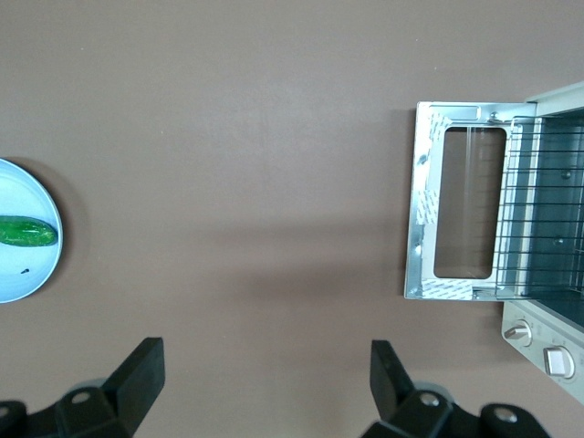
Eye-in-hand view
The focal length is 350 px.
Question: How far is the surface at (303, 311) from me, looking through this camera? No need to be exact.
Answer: 57 cm from the camera.

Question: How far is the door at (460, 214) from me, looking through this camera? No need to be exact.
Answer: 55 cm from the camera.

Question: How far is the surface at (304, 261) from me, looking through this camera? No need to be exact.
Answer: 56 cm from the camera.

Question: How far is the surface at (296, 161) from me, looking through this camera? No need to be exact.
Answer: 54 cm from the camera.

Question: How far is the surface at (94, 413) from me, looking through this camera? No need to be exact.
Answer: 9 cm from the camera.

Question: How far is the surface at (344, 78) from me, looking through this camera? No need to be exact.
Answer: 52 cm from the camera.

